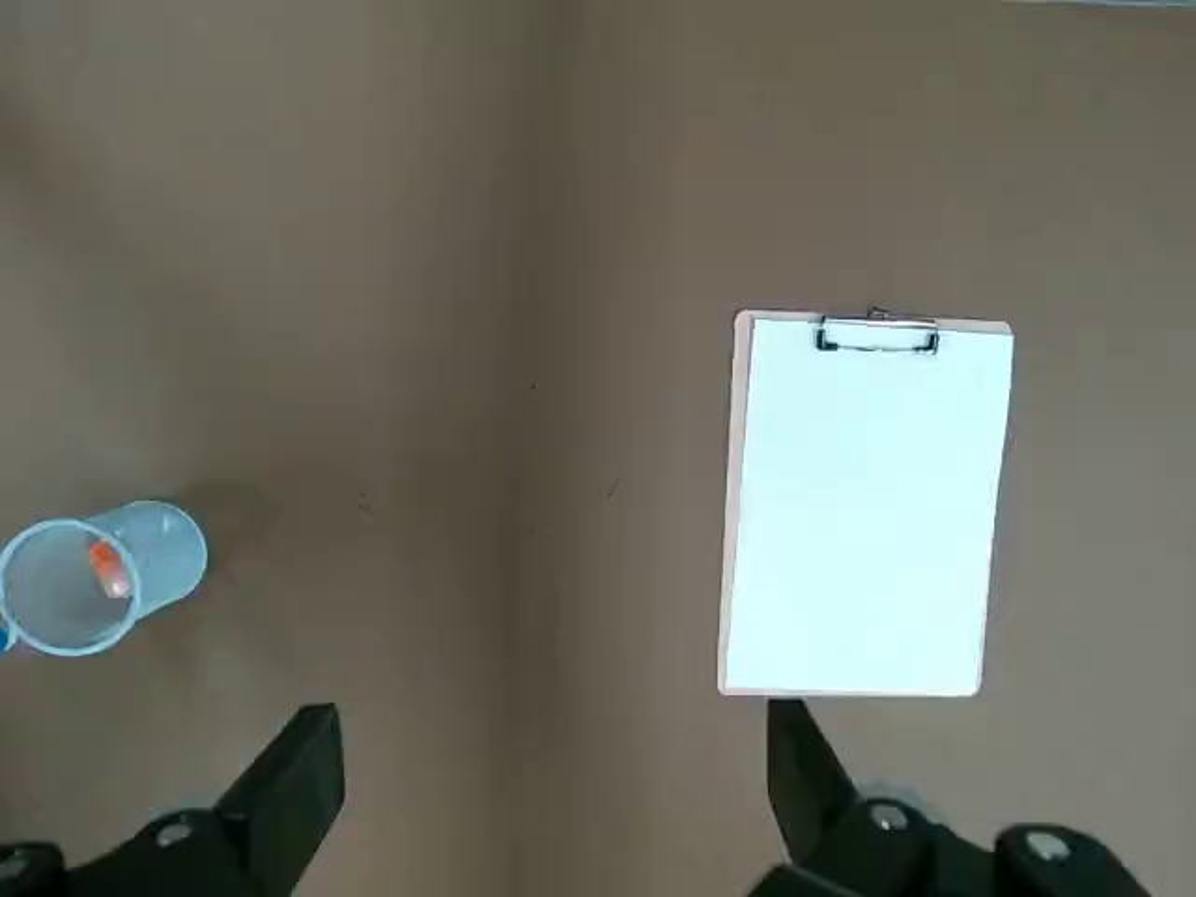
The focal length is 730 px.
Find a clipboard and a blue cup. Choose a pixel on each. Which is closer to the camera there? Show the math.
Clipboard: pixel (869, 419), depth ≈ 57.8 cm
Blue cup: pixel (81, 580), depth ≈ 51.2 cm
Depths: 51.2 < 57.8
Answer: blue cup
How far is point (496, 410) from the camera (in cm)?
56.2
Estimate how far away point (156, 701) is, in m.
0.57
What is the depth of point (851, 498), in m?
0.58
